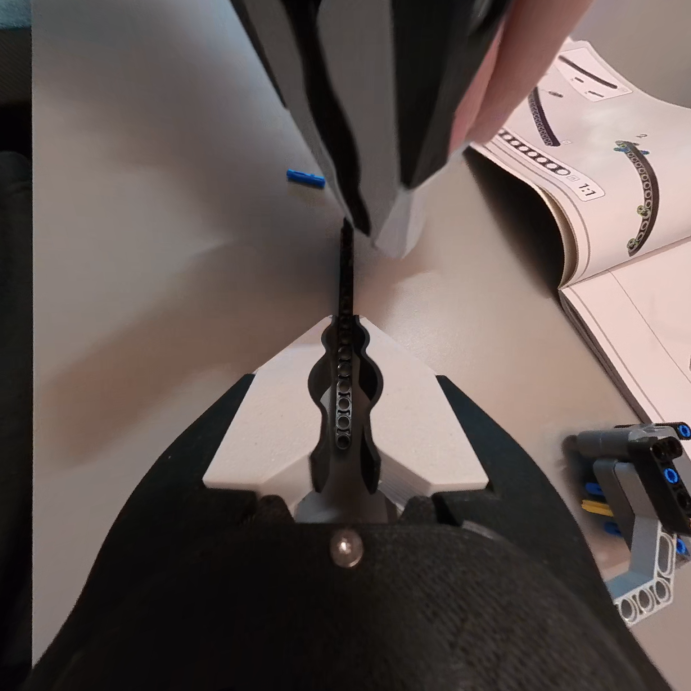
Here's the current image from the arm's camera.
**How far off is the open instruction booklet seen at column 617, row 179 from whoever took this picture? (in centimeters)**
14.6 cm

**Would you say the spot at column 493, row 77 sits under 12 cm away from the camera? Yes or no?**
yes

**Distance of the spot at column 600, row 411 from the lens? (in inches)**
5.7 in

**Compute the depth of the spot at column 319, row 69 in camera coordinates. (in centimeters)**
8.0 cm

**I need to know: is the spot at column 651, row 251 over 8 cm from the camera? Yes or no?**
yes

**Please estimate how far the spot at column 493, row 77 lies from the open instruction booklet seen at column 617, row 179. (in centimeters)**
12.1 cm

